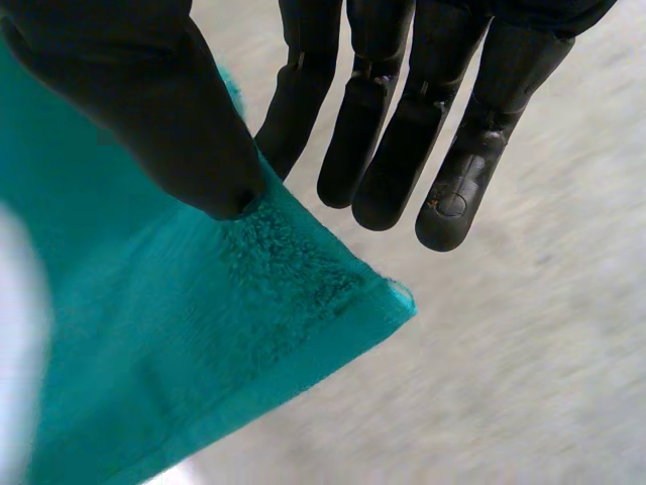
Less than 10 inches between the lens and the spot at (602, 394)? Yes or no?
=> No
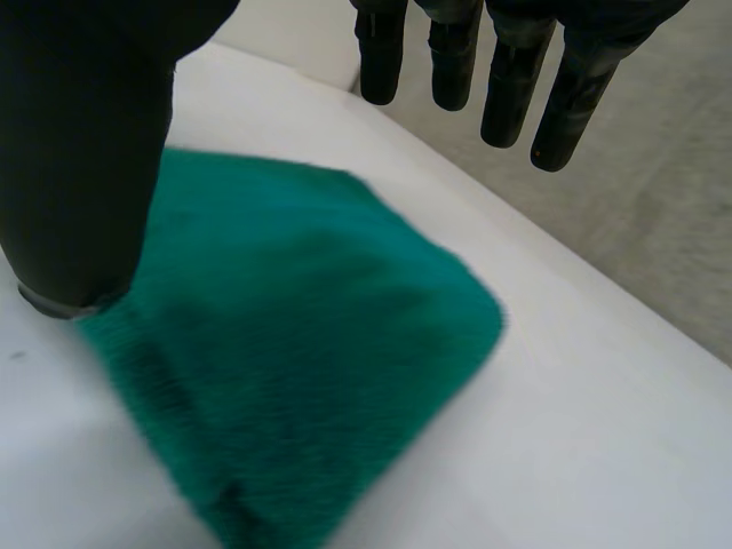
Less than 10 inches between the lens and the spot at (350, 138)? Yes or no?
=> No
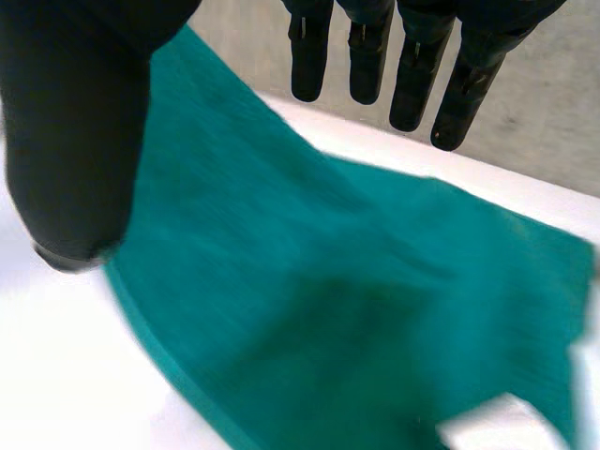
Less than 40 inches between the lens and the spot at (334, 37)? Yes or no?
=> Yes
